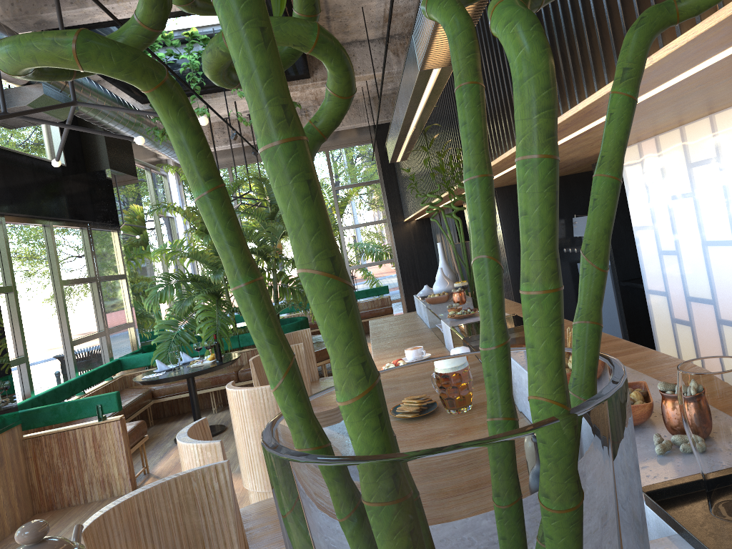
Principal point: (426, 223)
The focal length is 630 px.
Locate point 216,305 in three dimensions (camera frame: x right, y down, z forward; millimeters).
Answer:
(-3042, 1185, 9187)

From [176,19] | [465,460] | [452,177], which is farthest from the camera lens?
[176,19]

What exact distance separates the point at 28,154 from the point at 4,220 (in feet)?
2.85

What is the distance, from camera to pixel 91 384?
7.16 m

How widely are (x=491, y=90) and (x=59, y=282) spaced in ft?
18.9

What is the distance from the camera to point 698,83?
7.60 ft

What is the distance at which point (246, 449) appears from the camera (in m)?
2.95

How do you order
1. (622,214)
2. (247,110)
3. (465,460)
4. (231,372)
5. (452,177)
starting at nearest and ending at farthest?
(465,460) < (452,177) < (622,214) < (231,372) < (247,110)

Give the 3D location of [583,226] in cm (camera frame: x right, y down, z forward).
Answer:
(154, 3, 624)

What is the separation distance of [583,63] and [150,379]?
5.60 metres

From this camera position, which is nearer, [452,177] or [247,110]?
[452,177]

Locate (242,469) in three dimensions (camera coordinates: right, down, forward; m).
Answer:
(-0.87, 1.16, 3.01)

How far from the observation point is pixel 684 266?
4020 millimetres

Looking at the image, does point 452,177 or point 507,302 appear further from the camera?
point 507,302

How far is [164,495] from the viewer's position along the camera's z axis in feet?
5.80

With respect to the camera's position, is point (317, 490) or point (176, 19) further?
point (176, 19)

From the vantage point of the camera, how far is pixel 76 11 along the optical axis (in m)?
5.16

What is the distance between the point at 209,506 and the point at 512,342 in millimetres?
1182

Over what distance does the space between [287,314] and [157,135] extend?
5.68 metres

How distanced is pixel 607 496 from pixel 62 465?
6.14 meters

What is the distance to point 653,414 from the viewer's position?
52.6 inches

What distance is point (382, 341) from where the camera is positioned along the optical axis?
4.05 m

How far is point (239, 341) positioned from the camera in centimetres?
823
